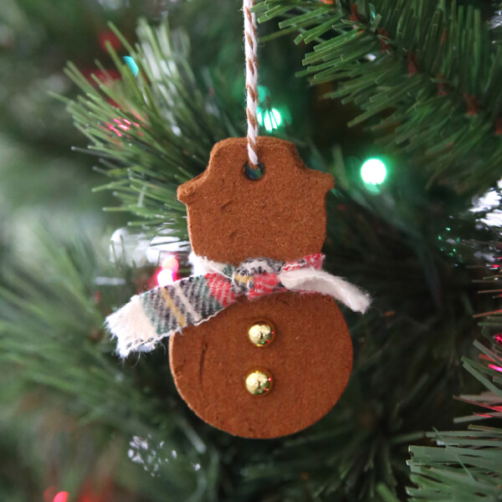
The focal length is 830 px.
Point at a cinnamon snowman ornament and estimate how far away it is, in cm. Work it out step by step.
Position in the image: (253, 298)
Edges: (250, 436), (258, 137)
Apparent size = √((258 − 250)² + (436 − 137)²) = 299 px
True size ≈ 8.0 cm
Depth = focal length × true size ÷ apparent size = 830 × 8.0 ÷ 299 = 22.2 cm
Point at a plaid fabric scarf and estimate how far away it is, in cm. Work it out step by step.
Position in the image: (219, 294)
Edges: (106, 321), (355, 286)
Apparent size = √((355 − 106)² + (321 − 286)²) = 251 px
True size ≈ 6.7 cm
Depth = focal length × true size ÷ apparent size = 830 × 6.7 ÷ 251 = 22.2 cm
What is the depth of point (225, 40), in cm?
29.3
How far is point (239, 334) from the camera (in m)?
0.225
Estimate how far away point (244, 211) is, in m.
0.221
